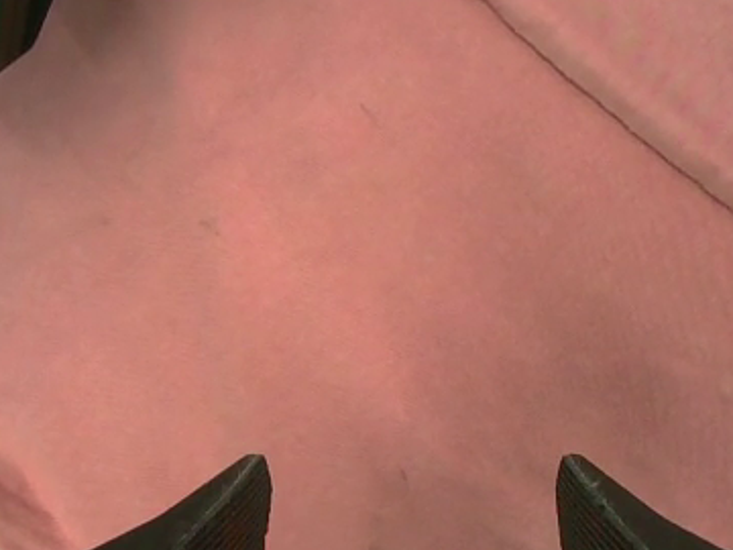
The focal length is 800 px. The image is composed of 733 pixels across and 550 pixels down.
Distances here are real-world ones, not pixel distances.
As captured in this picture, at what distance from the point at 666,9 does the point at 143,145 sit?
0.158m

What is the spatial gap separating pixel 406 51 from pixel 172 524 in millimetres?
161

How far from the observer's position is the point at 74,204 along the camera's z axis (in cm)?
26.9

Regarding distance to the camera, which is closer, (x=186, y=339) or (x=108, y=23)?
(x=186, y=339)

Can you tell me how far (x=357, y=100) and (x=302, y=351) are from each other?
73 mm

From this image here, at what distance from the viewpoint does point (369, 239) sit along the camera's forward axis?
0.228 m

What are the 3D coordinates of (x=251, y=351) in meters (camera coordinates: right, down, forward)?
(-0.034, 0.023, 0.238)

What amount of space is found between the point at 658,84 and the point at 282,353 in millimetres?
125

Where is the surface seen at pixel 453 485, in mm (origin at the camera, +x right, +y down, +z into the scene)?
(23, 57, 210)

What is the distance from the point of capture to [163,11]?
26.4 cm

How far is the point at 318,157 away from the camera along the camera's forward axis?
238mm

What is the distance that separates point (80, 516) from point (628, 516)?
0.201m

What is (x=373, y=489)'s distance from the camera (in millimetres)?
218

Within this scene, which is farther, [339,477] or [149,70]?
[149,70]

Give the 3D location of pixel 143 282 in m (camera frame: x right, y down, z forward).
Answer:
(-0.069, 0.003, 0.255)

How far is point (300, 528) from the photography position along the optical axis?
225 mm

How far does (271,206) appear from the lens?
242 mm

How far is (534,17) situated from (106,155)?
140 mm

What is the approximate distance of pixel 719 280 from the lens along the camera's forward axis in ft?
0.629

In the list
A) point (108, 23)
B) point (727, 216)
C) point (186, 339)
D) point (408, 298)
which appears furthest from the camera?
point (108, 23)

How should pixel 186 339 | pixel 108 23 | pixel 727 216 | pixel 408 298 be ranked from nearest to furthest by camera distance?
1. pixel 727 216
2. pixel 408 298
3. pixel 186 339
4. pixel 108 23

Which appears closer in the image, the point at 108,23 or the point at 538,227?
the point at 538,227

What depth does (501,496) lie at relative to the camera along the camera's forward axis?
20.5 centimetres
